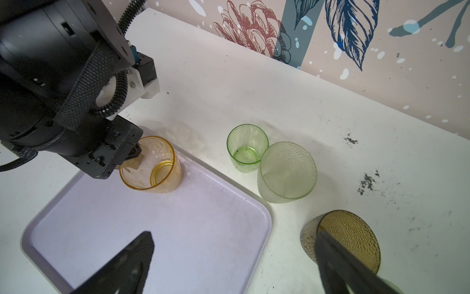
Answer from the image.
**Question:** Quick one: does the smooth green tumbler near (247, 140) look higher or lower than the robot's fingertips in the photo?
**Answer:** Higher.

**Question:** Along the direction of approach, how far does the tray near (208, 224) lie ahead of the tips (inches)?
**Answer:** Approx. 5.8 inches.

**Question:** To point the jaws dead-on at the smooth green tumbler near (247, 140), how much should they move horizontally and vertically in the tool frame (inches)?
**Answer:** Right 1.2 inches, down 2.5 inches.

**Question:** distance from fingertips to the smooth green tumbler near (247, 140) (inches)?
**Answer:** Approx. 10.4 inches.

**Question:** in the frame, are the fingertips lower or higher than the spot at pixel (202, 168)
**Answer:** Lower.

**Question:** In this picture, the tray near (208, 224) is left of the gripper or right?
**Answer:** Left.

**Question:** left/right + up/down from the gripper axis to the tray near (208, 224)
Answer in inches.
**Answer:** Left 1.8 inches, down 6.7 inches.

